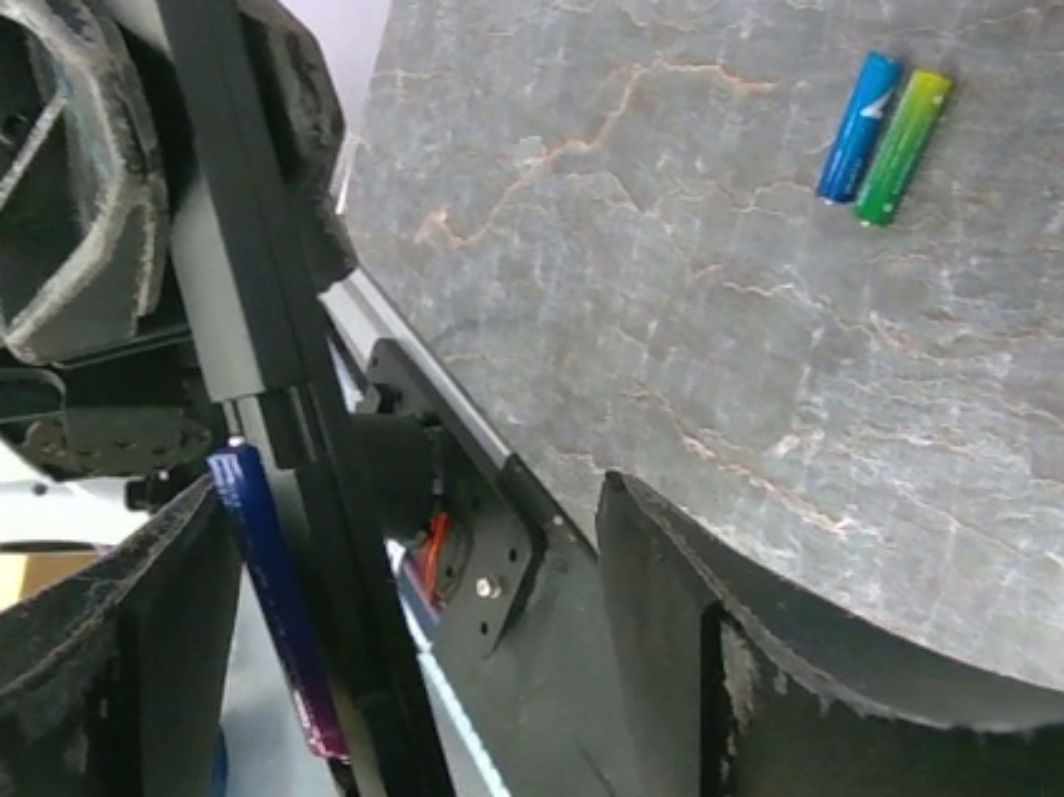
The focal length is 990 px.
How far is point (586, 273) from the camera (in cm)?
41.0
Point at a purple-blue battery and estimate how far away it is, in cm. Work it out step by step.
Position in the image: (881, 71)
Edges: (832, 203), (886, 59)
Size in the image = √((886 - 832)² + (203 - 59)²) = 154 px
Physical size ≈ 4.2 cm
Distance from the camera = focal length · physical size / size in the image = 990 · 4.2 / 154 = 27.0 cm
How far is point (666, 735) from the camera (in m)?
0.110
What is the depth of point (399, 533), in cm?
47.5
